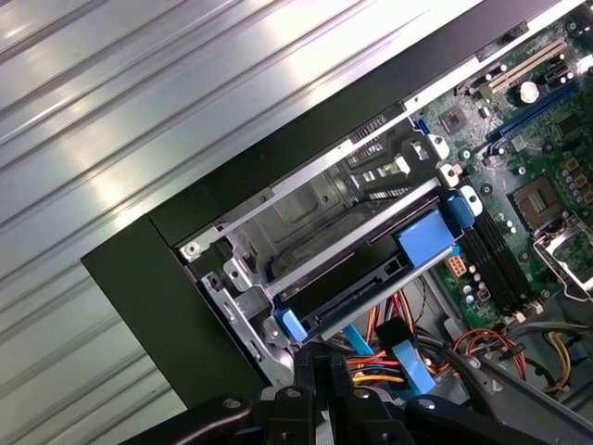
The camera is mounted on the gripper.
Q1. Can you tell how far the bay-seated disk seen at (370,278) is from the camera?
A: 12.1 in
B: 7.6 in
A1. B

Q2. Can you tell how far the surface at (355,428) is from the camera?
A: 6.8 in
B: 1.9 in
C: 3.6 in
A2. C

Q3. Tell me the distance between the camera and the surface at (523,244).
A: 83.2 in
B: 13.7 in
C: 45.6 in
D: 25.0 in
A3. B

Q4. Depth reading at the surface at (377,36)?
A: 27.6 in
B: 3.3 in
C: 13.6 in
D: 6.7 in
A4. C

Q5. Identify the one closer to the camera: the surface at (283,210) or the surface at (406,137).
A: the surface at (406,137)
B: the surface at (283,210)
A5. A

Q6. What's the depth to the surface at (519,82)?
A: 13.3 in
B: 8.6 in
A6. A

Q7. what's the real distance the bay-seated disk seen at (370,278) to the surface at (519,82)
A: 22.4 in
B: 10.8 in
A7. B

